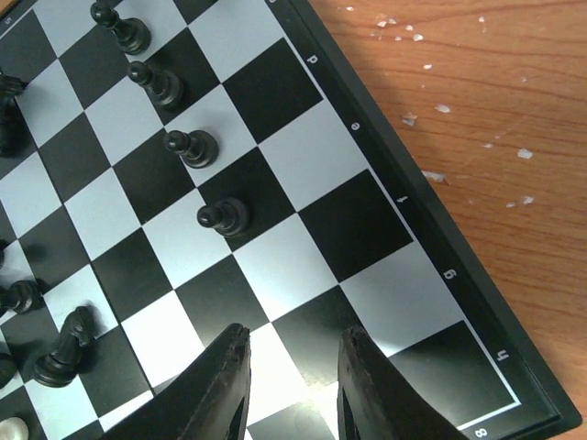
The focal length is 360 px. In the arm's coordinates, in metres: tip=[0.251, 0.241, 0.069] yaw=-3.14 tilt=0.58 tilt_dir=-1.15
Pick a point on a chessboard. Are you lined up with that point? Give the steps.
Chessboard: at (351, 242)
Going straight down, the gripper lands at: (327, 308)
Error right in the image ≈ 0.009 m
Error up in the image ≈ 0.025 m
Image right, in the arm's axes = (cos(yaw), sin(yaw)) = (cos(-3.14), sin(-3.14)) = (-1.000, -0.002)
Image up, in the arm's axes = (-sin(yaw), cos(yaw)) = (0.002, -1.000)
Move = error right × image right + error up × image up = 0.009 × (-1.000, -0.002) + 0.025 × (0.002, -1.000) = (-0.009, -0.025) m
Target = tip + move = (0.251, 0.241) + (-0.009, -0.025) = (0.242, 0.216) m
Distance to move = √((-0.009)² + (-0.025)²) = 0.027 m
Lined up (within 0.02 m)? 0.027 ≥ 0.02, so no
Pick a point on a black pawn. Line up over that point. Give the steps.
Black pawn: at (227, 215)
Going straight down, the gripper lands at: (327, 308)
Error right in the image ≈ -0.036 m
Error up in the image ≈ 0.035 m
Image right, in the arm's axes = (cos(yaw), sin(yaw)) = (cos(-3.14), sin(-3.14)) = (-1.000, -0.002)
Image up, in the arm's axes = (-sin(yaw), cos(yaw)) = (0.002, -1.000)
Move = error right × image right + error up × image up = -0.036 × (-1.000, -0.002) + 0.035 × (0.002, -1.000) = (0.036, -0.035) m
Target = tip + move = (0.251, 0.241) + (0.036, -0.035) = (0.287, 0.206) m
Distance to move = √(0.036² + (-0.035)²) = 0.050 m
Lined up before the move (within 0.02 m)? 0.050 ≥ 0.02, so no
